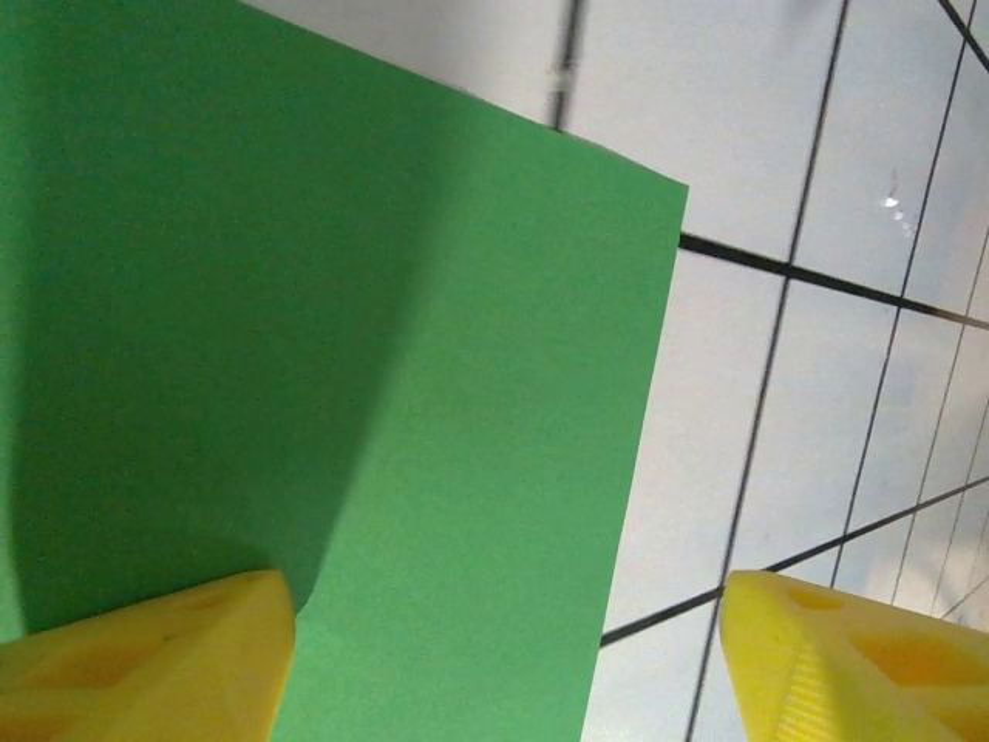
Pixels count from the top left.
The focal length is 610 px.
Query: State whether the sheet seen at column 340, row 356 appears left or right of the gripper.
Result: Left.
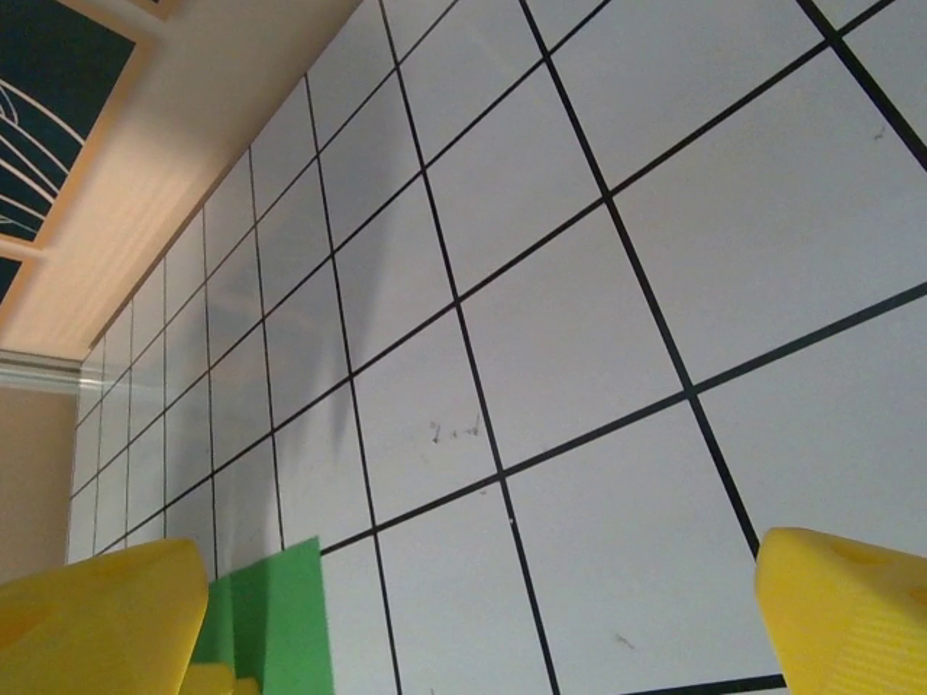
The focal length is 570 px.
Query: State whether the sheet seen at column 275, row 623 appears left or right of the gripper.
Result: Left.
